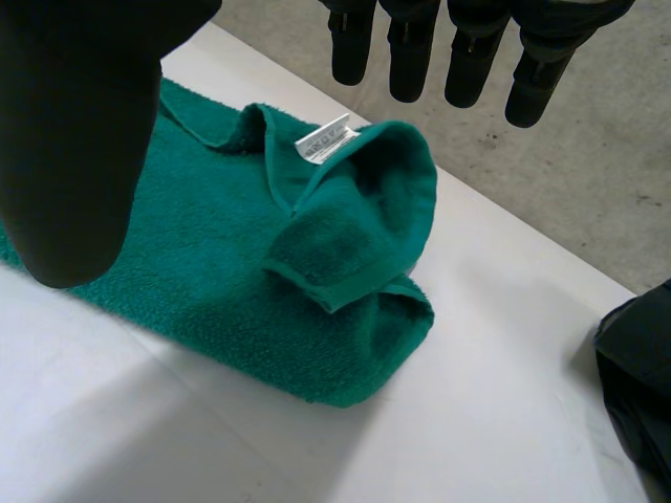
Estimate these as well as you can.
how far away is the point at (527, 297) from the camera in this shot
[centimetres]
38.0 centimetres
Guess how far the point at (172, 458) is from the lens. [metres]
0.164 metres
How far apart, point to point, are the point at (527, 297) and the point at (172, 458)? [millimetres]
329 millimetres
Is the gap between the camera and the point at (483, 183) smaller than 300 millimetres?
no
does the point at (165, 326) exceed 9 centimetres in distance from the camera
yes
